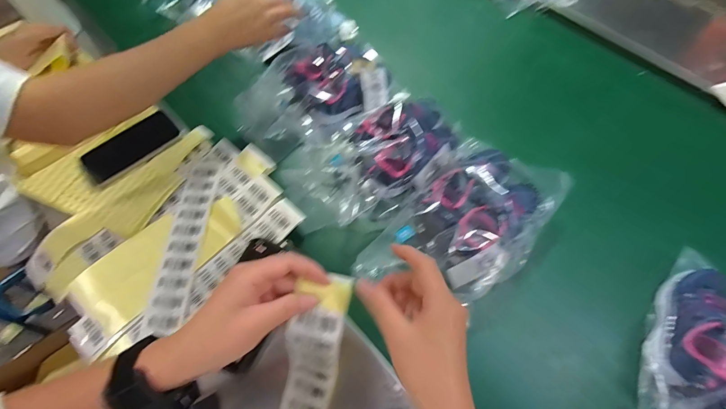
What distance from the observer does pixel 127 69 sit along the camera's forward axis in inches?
16.35

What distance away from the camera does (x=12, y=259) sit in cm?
56.9

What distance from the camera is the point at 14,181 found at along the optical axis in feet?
1.767

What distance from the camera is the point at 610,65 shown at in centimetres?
66.1

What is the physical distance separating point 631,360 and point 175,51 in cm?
73.4

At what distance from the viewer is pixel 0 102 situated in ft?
1.198

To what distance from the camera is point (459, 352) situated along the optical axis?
0.272 metres

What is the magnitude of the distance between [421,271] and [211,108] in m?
0.624

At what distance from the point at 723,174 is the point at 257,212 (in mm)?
844

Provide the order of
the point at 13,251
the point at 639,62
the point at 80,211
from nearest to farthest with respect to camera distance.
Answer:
the point at 80,211 < the point at 13,251 < the point at 639,62

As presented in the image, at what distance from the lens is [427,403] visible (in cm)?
25.8

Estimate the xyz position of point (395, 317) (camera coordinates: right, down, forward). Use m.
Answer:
(0.027, 0.095, 0.280)

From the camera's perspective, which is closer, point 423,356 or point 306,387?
point 423,356

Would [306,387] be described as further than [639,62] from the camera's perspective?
No

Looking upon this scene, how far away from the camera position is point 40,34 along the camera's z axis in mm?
593

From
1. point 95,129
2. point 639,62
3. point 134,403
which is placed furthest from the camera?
point 639,62

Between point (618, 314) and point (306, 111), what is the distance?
0.567m

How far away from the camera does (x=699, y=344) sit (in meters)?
0.400

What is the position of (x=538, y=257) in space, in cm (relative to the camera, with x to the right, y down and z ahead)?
(27.0, 8.2, 51.4)

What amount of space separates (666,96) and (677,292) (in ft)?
1.322

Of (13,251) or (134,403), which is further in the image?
(13,251)

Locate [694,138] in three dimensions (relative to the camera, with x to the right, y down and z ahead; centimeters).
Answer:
(61.9, -12.3, 62.4)

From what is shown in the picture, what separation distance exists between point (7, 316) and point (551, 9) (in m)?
1.372
